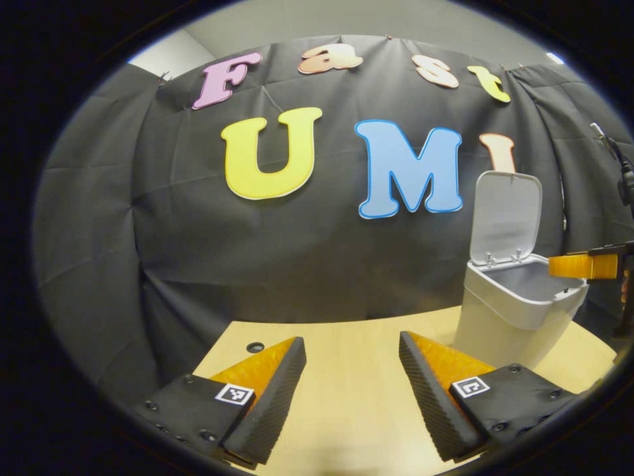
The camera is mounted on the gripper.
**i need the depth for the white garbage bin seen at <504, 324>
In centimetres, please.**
17.8 centimetres

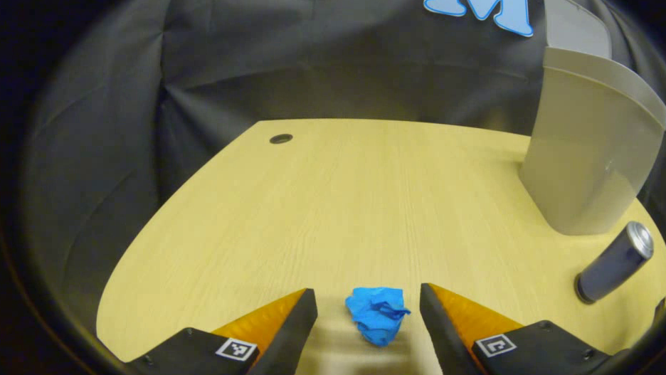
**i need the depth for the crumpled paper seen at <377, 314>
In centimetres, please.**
15.9 centimetres

